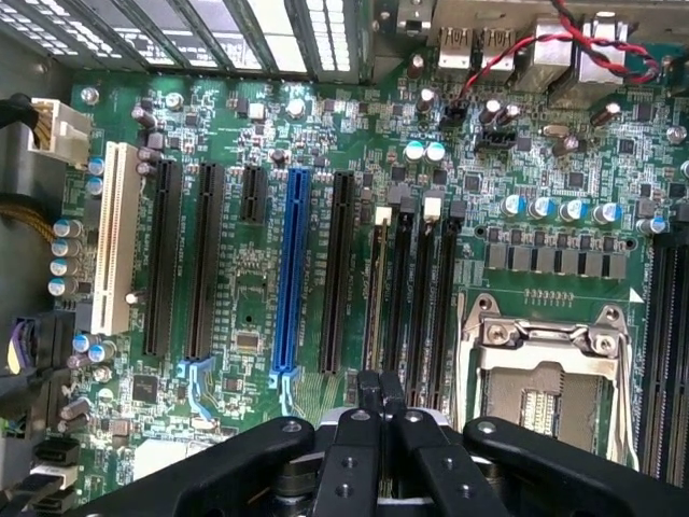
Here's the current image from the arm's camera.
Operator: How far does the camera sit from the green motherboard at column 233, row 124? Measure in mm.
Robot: Looks like 198 millimeters.
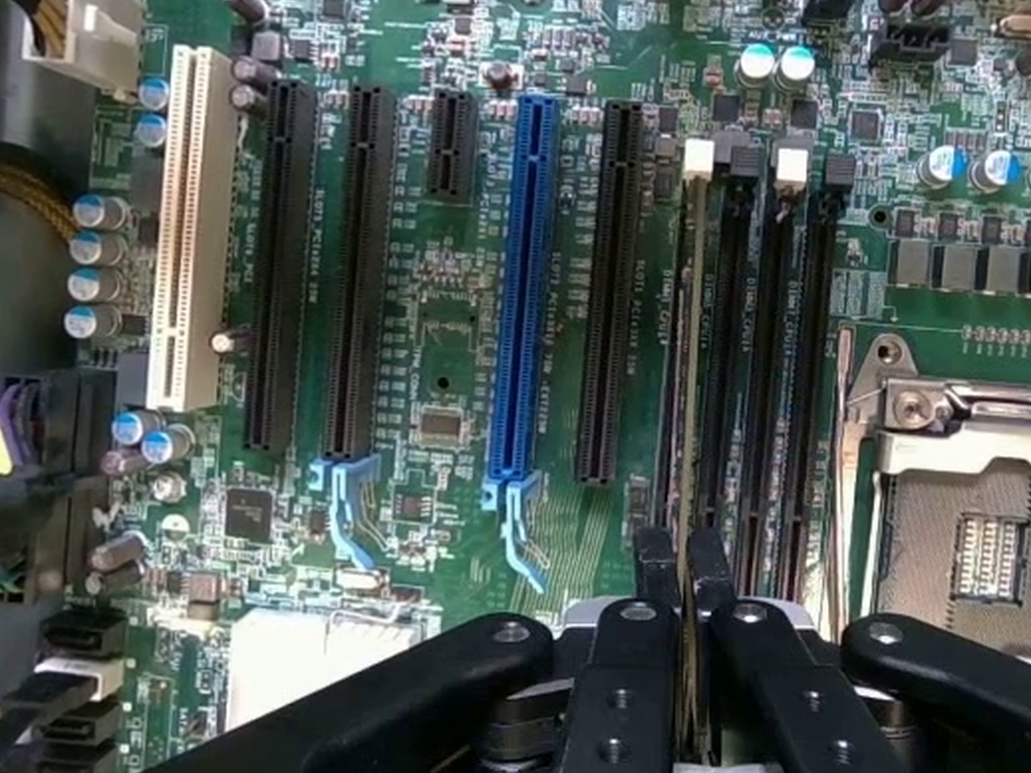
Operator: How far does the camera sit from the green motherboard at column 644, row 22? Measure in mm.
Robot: Looks like 189 millimeters.
